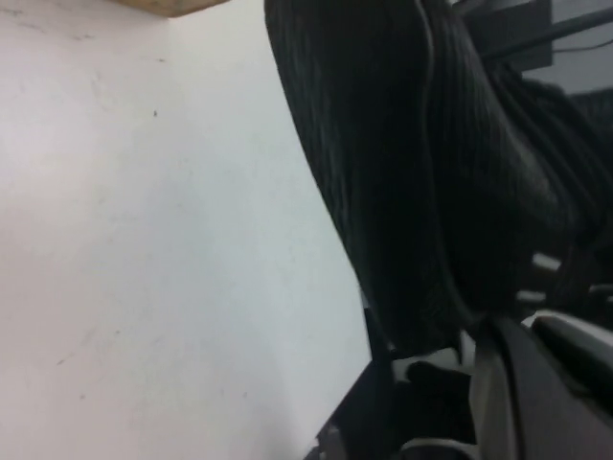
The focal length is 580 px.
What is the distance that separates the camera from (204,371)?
42.2 cm

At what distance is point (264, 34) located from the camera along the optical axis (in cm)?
63.2

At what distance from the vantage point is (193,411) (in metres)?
0.402

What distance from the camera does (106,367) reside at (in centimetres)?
33.0

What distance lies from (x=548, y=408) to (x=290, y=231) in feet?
1.766

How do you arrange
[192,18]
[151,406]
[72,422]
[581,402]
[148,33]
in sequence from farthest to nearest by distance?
[192,18] → [148,33] → [151,406] → [72,422] → [581,402]

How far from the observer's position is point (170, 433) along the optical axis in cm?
37.4

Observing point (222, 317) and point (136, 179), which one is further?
point (222, 317)

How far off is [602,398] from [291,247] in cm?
53.0

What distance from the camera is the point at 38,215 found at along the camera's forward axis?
302 millimetres

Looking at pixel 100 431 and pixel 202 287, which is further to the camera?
pixel 202 287

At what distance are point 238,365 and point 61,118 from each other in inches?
9.21

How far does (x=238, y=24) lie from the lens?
1.868 feet

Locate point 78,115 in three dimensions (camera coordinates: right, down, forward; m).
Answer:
(-0.131, -0.074, 0.341)

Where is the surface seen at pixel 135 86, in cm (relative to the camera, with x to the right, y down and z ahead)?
(-11.4, -10.6, 39.7)

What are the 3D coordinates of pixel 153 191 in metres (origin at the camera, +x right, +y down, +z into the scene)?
(-0.102, -0.035, 0.397)

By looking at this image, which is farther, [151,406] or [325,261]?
[325,261]

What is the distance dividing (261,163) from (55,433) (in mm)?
337

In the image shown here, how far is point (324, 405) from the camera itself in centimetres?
62.5

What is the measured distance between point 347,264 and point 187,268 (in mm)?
390

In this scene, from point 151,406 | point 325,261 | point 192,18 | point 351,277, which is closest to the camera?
point 151,406

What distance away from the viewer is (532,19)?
1680 mm

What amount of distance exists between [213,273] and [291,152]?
241 millimetres
